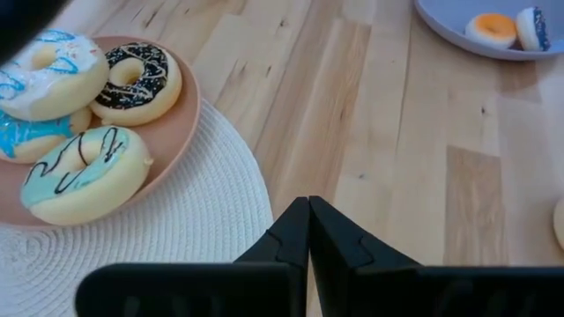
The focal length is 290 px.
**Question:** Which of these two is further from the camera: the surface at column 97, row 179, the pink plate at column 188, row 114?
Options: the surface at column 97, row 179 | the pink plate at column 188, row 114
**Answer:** the pink plate at column 188, row 114

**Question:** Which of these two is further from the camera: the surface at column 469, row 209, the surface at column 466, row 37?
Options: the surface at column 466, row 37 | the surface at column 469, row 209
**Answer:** the surface at column 466, row 37

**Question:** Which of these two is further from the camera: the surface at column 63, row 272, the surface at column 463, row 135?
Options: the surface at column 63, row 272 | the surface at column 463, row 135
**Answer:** the surface at column 463, row 135

